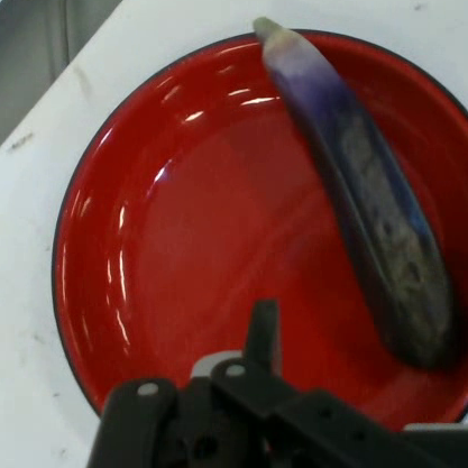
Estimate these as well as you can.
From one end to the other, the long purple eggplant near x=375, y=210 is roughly eighteen centimetres.
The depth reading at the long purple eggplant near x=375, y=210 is thirty-three centimetres.
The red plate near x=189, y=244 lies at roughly thirty-nine centimetres from the camera.
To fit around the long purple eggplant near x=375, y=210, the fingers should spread four centimetres.
